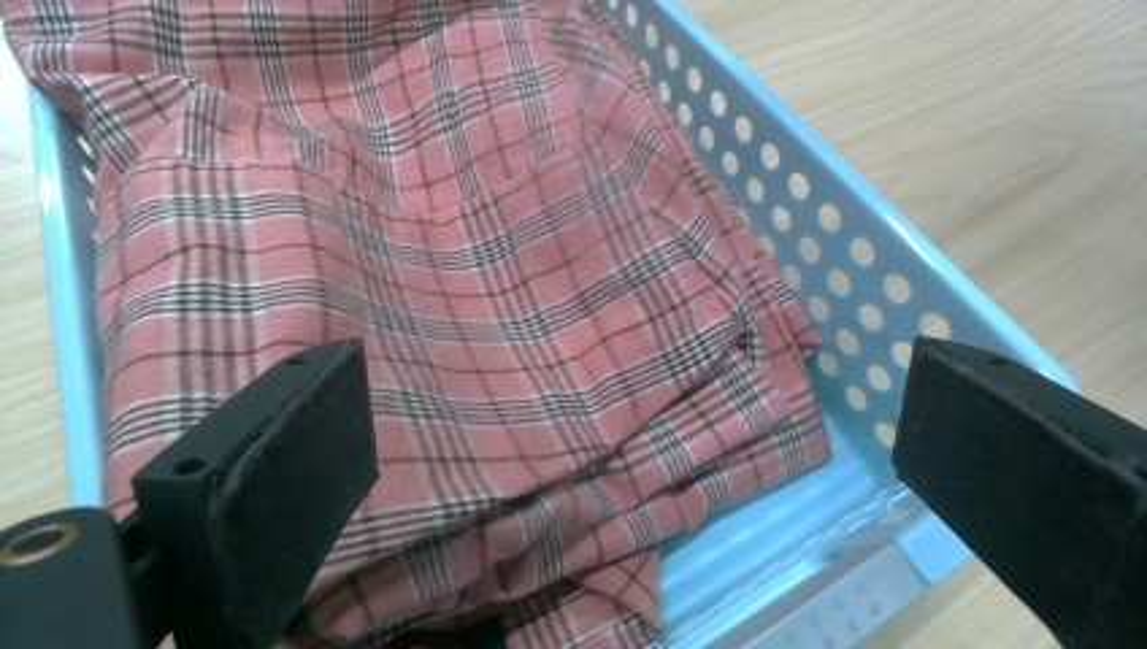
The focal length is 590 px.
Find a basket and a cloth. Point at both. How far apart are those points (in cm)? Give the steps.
Basket: pixel (777, 601), depth ≈ 12.5 cm
Cloth: pixel (399, 174), depth ≈ 22.0 cm
Difference in the image plane ≈ 15.9 cm
Depth difference = 22.0 − 12.5 = 9.5 cm
Total distance = √(difference in the image plane² + depth difference²) = √(15.9² + 9.5²) = 18.5 cm
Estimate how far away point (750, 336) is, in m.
0.205
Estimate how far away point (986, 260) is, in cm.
26.9
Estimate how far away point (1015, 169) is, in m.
0.300
